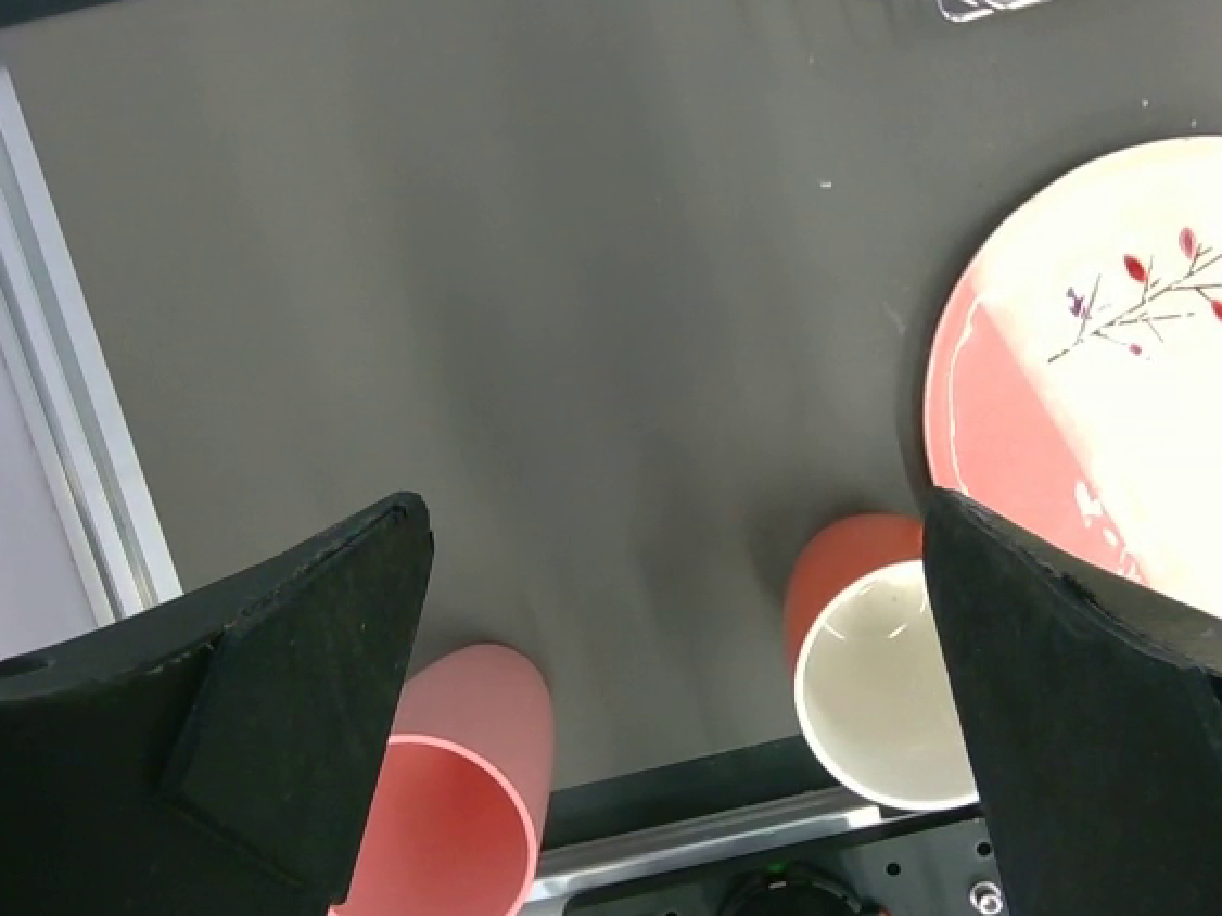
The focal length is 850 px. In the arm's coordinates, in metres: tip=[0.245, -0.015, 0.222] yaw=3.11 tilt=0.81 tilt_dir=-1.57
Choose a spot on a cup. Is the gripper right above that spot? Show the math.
Cup: at (875, 704)
Going straight down, the gripper lands at: (695, 417)
Offset right in the image ≈ 0.067 m
Offset up in the image ≈ -0.102 m
Image right, in the arm's axes = (cos(yaw), sin(yaw)) = (cos(3.11), sin(3.11)) = (-1.000, 0.032)
Image up, in the arm's axes = (-sin(yaw), cos(yaw)) = (-0.032, -1.000)
Move = offset right · image right + offset up · image up = 0.067 · (-1.000, 0.032) + (-0.102) · (-0.032, -1.000) = (-0.064, 0.104) m
Goal = tip + move = (0.245, -0.015) + (-0.064, 0.104) = (0.181, 0.089) m
Distance to move = √((-0.064)² + 0.104²) = 0.122 m
Lined up (within 0.02 m)? 0.122 ≥ 0.02, so no
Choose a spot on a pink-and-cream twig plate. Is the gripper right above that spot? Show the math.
Pink-and-cream twig plate: at (1140, 370)
Going straight down, the gripper lands at: (695, 417)
Offset right in the image ≈ 0.179 m
Offset up in the image ≈ 0.020 m
Image right, in the arm's axes = (cos(yaw), sin(yaw)) = (cos(3.11), sin(3.11)) = (-1.000, 0.032)
Image up, in the arm's axes = (-sin(yaw), cos(yaw)) = (-0.032, -1.000)
Move = offset right · image right + offset up · image up = 0.179 · (-1.000, 0.032) + 0.020 · (-0.032, -1.000) = (-0.180, -0.014) m
Goal = tip + move = (0.245, -0.015) + (-0.180, -0.014) = (0.065, -0.029) m
Distance to move = √((-0.180)² + (-0.014)²) = 0.181 m
Lined up (within 0.02 m)? 0.181 ≥ 0.02, so no
